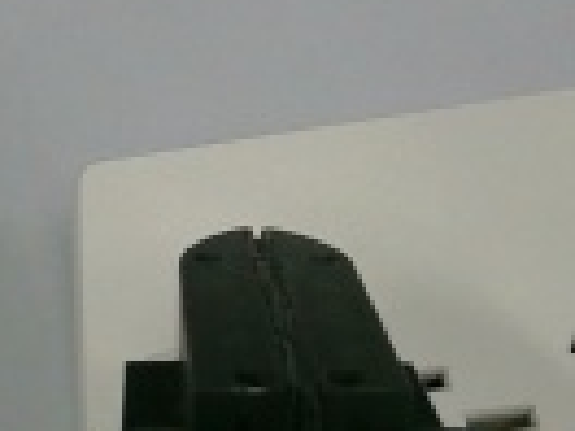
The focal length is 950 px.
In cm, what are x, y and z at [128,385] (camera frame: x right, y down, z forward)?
(-1.5, 1.6, 8.7)

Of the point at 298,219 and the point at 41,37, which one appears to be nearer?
the point at 298,219

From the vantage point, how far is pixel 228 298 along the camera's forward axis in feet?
0.300

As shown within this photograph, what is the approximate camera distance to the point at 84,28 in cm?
19.2

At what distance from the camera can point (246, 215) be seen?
135mm

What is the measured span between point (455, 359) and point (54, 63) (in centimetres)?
10.6

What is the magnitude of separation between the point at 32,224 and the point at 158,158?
0.037 m

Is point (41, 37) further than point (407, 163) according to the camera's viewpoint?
Yes

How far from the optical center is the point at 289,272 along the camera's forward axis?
0.097 m

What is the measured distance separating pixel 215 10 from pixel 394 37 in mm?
36

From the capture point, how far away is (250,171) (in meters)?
0.139

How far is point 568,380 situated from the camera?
0.118 m

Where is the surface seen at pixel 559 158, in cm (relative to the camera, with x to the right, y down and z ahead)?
(3.7, -0.8, 13.6)

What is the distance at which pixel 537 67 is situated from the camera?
0.178 m

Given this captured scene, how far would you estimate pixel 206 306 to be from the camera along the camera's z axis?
0.089m

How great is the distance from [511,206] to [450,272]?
0.013m

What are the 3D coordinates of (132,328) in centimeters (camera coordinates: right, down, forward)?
(-2.0, 1.5, 12.3)

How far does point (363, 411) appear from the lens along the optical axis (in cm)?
7.7

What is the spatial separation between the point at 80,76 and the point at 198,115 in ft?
0.087
